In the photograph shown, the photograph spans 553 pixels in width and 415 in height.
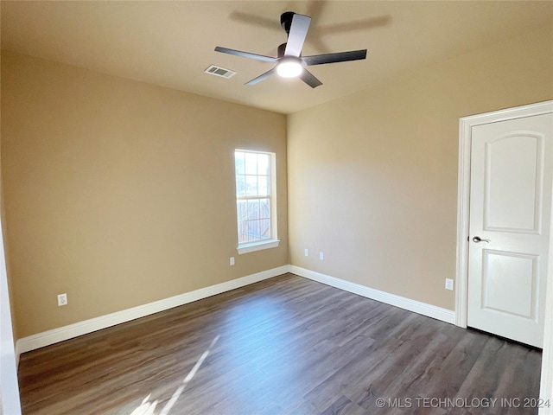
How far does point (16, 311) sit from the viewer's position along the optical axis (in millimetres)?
2457

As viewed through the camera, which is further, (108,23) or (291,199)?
(291,199)

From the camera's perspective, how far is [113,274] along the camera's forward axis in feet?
9.76

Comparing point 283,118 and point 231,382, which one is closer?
point 231,382

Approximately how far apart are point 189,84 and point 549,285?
3.49 m

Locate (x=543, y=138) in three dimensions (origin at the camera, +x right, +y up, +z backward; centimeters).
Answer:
(227, 59, -227)

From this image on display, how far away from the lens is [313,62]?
2.07 m

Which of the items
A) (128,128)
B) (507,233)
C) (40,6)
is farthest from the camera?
(128,128)

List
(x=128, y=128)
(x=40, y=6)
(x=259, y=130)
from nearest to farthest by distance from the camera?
(x=40, y=6) < (x=128, y=128) < (x=259, y=130)

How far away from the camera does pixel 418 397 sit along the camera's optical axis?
189 centimetres

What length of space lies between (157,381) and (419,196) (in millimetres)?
3115

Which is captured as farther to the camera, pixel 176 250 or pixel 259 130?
pixel 259 130

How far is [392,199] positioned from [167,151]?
285 centimetres

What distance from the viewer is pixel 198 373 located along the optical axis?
2.16m

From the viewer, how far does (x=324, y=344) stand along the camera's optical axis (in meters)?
2.53

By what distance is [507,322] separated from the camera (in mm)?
2520

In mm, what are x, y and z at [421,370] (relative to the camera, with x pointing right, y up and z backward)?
(1170, -1317, -2152)

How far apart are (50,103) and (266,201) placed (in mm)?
2954

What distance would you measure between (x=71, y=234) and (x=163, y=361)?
5.21 feet

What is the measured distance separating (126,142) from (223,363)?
253cm

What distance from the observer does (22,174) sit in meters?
2.45

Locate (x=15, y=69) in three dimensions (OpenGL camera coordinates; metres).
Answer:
(-2.35, 1.25, -2.41)

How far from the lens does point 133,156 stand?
307cm
